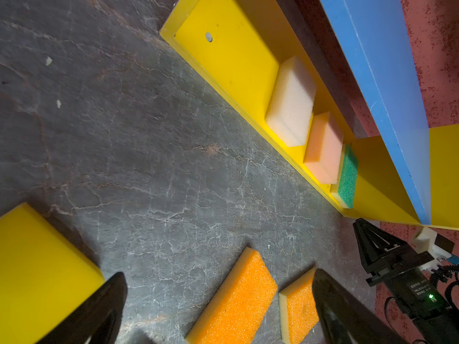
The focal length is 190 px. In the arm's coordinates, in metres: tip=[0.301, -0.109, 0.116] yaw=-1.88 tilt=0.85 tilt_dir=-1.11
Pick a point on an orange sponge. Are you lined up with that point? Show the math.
Orange sponge: pixel (228, 323)
Spot straight below the gripper: (143, 238)
Gap right in the picture: about 0.086 m
Gap up in the picture: about -0.092 m
Picture right, in the arm's axes = (cos(yaw), sin(yaw)) = (cos(-1.88), sin(-1.88)) = (-0.304, -0.953)
Picture up, in the arm's axes = (-sin(yaw), cos(yaw)) = (0.953, -0.304)
Move = gap right * picture right + gap up * picture up = 0.086 * (-0.304, -0.953) + (-0.092) * (0.953, -0.304) = (-0.114, -0.054) m
Goal = tip + move = (0.301, -0.109) + (-0.114, -0.054) = (0.187, -0.163) m
Length of the move = sqrt((-0.114)^2 + (-0.054)^2) = 0.126 m
Lined up (within 0.02 m)? 0.126 >= 0.02, so no
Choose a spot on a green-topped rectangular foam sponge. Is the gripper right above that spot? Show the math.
Green-topped rectangular foam sponge: pixel (343, 190)
Spot straight below the gripper: (143, 238)
Gap right in the picture: about 0.385 m
Gap up in the picture: about 0.038 m
Picture right, in the arm's axes = (cos(yaw), sin(yaw)) = (cos(-1.88), sin(-1.88)) = (-0.304, -0.953)
Picture up, in the arm's axes = (-sin(yaw), cos(yaw)) = (0.953, -0.304)
Move = gap right * picture right + gap up * picture up = 0.385 * (-0.304, -0.953) + 0.038 * (0.953, -0.304) = (-0.081, -0.378) m
Goal = tip + move = (0.301, -0.109) + (-0.081, -0.378) = (0.220, -0.487) m
Length of the move = sqrt((-0.081)^2 + (-0.378)^2) = 0.387 m
Lined up (within 0.02 m)? 0.387 >= 0.02, so no
